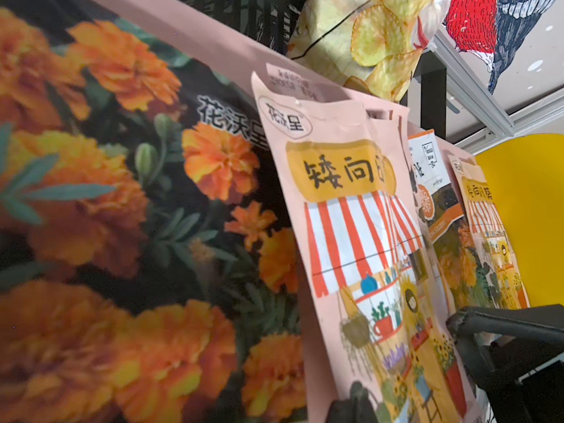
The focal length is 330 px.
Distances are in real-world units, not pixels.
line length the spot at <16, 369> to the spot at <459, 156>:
343 millimetres
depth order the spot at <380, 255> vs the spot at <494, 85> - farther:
The spot at <494, 85>
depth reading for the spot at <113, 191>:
91 millimetres
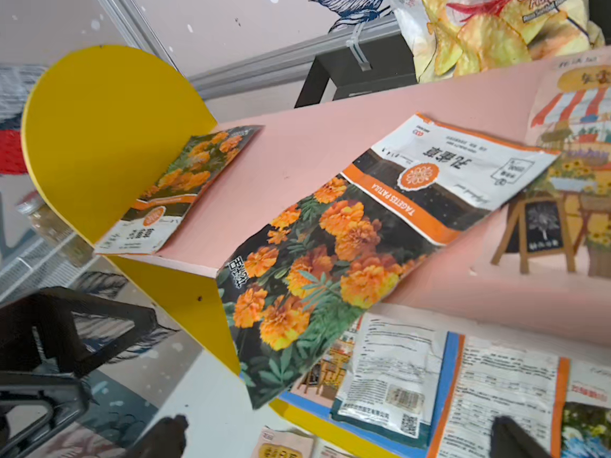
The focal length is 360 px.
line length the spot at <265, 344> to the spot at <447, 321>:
82 millimetres
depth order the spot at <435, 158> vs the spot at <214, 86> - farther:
The spot at <214, 86>
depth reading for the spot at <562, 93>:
195 millimetres
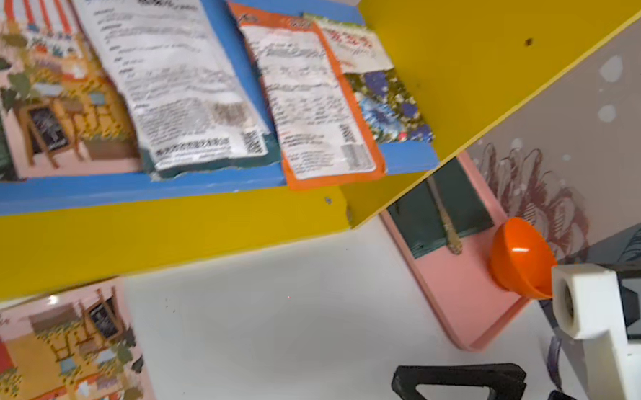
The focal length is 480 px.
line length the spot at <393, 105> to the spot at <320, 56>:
91 millimetres
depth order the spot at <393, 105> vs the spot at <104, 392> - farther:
The spot at <393, 105>
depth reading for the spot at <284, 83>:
403 millimetres
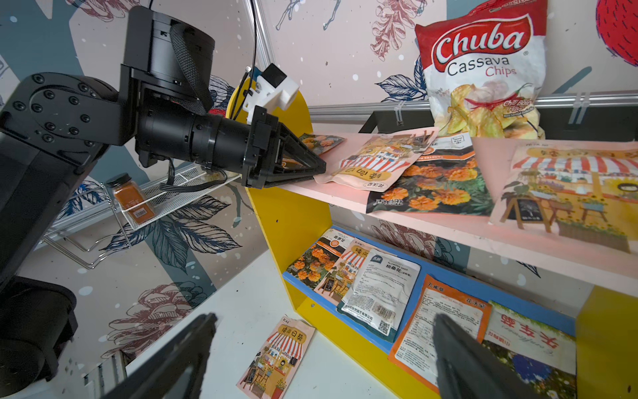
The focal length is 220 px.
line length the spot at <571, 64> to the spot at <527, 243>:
388 millimetres
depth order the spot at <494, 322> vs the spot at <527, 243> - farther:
The spot at <494, 322>
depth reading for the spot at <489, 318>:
364 millimetres
